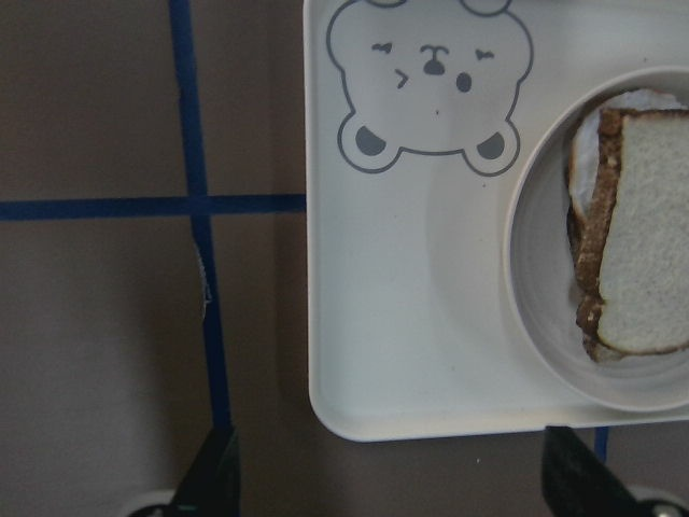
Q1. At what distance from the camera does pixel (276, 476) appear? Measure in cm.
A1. 29

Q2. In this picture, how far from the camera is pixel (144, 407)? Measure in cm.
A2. 27

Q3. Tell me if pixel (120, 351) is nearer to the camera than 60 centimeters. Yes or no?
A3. Yes

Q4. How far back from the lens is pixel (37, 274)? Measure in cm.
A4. 25

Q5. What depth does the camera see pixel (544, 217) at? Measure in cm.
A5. 29

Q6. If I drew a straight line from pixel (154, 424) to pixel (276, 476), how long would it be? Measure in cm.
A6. 8

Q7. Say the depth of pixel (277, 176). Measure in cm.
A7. 27

